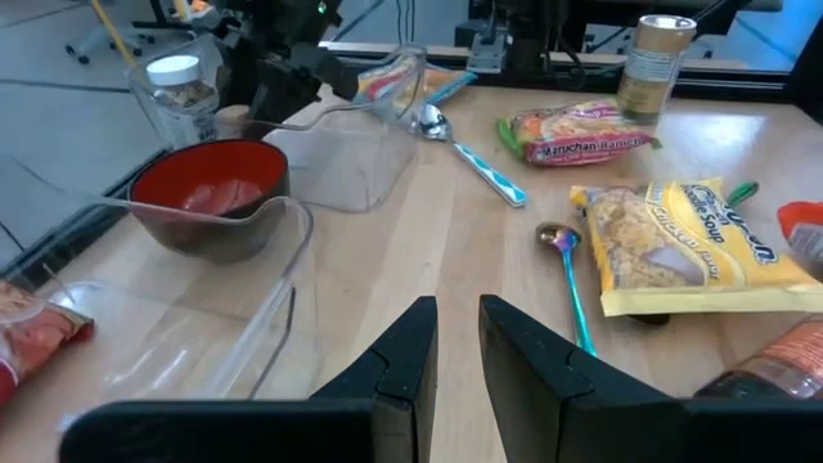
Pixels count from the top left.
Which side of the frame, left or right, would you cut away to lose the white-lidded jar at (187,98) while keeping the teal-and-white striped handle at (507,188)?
Left.
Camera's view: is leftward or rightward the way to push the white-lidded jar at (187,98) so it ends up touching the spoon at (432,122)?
Rightward.
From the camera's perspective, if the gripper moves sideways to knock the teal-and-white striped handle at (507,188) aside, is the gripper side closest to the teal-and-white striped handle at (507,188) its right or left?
Right.
